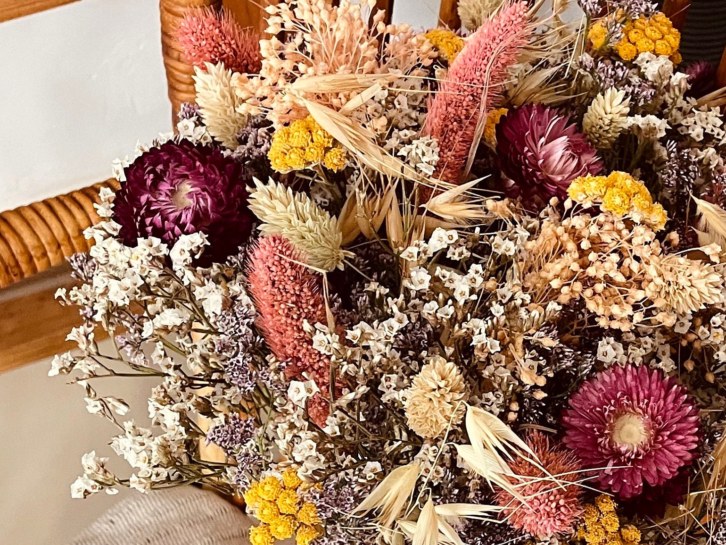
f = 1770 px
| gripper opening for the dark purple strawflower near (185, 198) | 5.0 cm |
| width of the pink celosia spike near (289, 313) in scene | 2.5 cm |
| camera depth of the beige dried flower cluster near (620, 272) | 63.0 cm |
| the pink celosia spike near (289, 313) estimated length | 6.9 cm |
